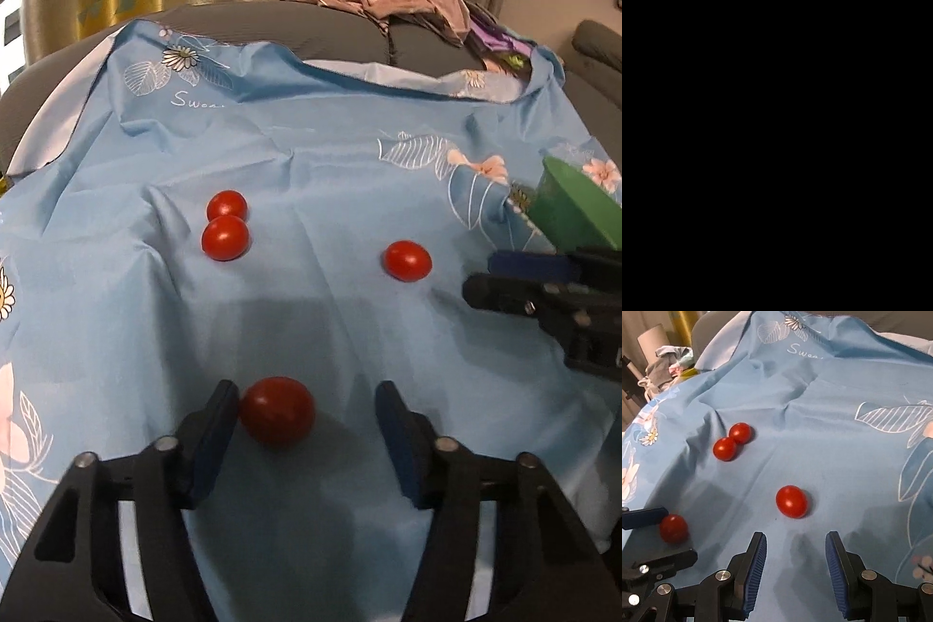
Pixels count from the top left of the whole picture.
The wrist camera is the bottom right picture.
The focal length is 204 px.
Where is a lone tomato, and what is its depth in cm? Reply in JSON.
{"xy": [791, 502], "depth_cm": 16.3}
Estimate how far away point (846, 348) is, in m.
0.365
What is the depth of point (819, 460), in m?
0.208
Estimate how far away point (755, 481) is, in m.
0.208
